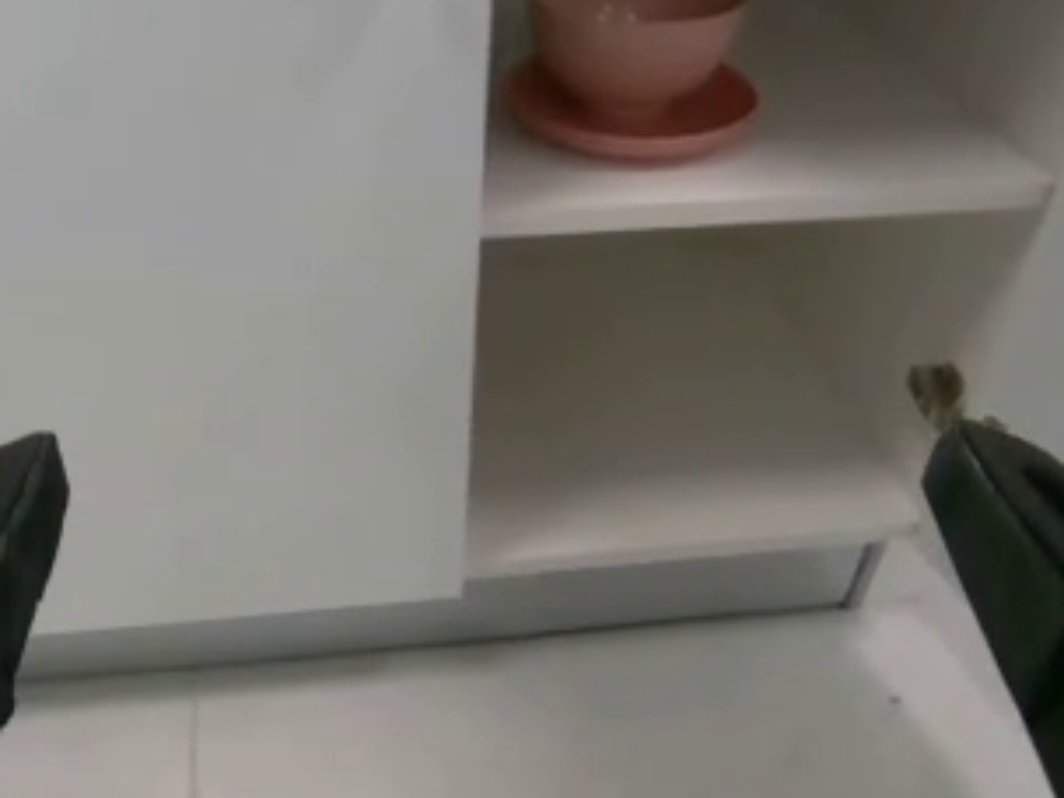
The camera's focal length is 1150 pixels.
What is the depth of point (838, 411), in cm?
100.4
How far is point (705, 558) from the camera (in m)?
0.911
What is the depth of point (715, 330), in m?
1.076
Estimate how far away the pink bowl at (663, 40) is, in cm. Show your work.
Real span: about 12.7 cm
Opposite edges: (537, 40), (733, 40)
Span in pixels = 733 - 537 = 196 px
Distance from the camera = focal length * real span / span in pixels = 1150 * 12.7 / 196 = 74.5 cm
